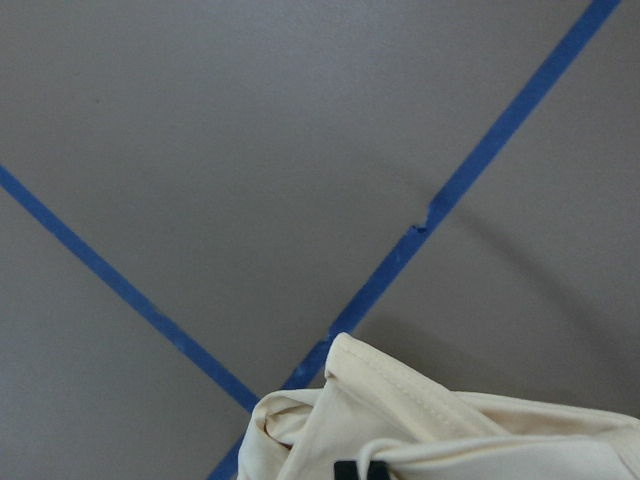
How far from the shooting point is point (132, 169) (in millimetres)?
260

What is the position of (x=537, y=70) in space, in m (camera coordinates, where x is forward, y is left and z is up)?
(0.210, -0.098, 0.076)

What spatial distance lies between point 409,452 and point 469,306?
0.07 m

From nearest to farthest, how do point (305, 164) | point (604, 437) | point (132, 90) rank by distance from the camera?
point (604, 437), point (305, 164), point (132, 90)

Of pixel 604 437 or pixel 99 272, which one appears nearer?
pixel 604 437

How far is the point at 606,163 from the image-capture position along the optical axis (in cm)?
20.4

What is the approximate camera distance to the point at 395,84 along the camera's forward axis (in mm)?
224

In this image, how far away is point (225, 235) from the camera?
0.811ft

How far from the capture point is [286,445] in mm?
210

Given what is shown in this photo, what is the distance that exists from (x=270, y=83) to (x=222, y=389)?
164 millimetres

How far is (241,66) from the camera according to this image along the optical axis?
0.24 metres

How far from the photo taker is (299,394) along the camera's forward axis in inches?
8.22

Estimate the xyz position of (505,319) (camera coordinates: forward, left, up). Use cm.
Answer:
(21.6, -8.6, -3.8)

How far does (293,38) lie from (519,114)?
0.384 feet

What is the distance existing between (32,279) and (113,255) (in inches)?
2.29

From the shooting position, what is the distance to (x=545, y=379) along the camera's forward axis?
21.2 cm

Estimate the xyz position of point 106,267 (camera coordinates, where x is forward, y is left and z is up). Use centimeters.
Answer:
(26.5, 12.3, -1.7)

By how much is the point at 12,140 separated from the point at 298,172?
0.18 m

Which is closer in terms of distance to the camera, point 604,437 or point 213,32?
point 604,437

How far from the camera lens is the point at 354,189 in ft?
0.76

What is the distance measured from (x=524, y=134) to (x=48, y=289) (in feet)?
0.90

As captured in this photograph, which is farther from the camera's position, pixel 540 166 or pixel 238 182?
pixel 238 182

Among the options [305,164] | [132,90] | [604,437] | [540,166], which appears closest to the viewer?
[604,437]
